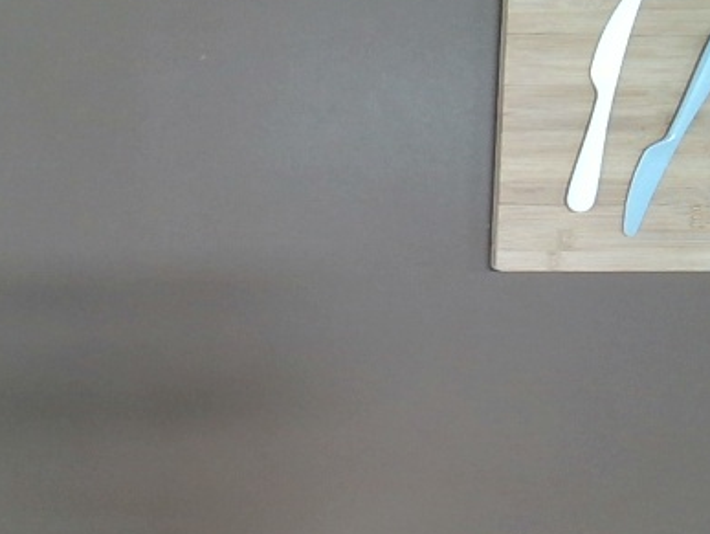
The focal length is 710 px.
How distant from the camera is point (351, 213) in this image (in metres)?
0.60

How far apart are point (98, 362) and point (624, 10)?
0.52 metres

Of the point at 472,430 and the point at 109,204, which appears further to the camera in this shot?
the point at 472,430

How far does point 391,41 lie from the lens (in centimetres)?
58.5

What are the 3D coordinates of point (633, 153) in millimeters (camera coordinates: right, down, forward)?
(228, -92, 606)

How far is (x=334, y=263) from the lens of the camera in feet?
1.98

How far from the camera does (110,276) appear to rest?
1.943ft

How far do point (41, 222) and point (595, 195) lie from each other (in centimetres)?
46.2

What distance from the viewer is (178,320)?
0.60 metres

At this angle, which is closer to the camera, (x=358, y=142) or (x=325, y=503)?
(x=358, y=142)

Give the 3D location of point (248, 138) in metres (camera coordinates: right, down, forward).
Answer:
(-0.088, -0.104, 0.586)

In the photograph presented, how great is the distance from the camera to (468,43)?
23.20 inches

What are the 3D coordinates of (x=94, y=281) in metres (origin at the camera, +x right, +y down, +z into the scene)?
(-0.222, 0.012, 0.592)

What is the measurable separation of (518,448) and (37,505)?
0.44 m

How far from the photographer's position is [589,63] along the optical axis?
0.59 metres

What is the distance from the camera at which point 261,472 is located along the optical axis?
62.5 centimetres

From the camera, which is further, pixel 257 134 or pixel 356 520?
pixel 356 520

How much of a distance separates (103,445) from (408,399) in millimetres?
275

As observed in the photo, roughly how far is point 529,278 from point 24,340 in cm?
43.8

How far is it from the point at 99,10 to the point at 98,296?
230 mm

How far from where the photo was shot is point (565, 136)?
23.62 inches
